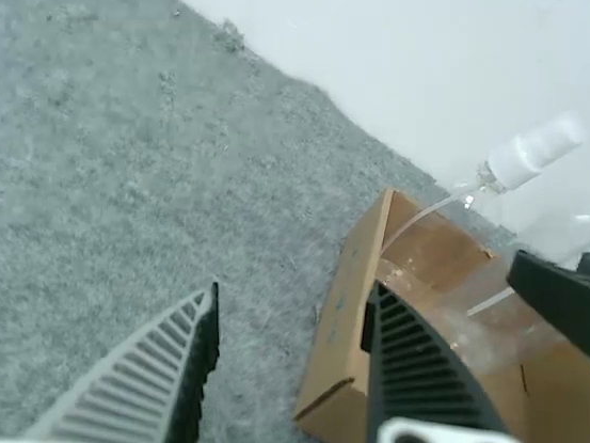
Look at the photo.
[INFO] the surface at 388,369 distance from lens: 10.6 cm
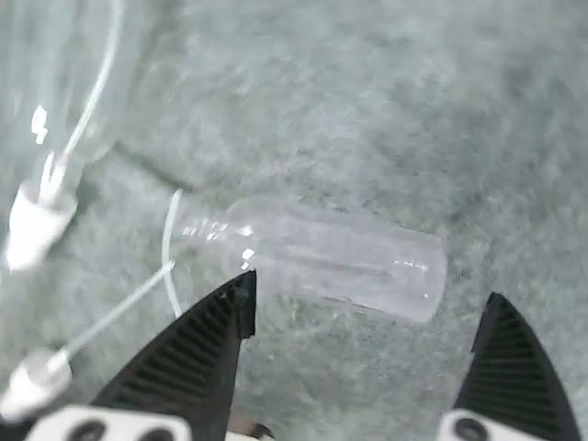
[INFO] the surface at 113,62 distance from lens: 18.3 cm
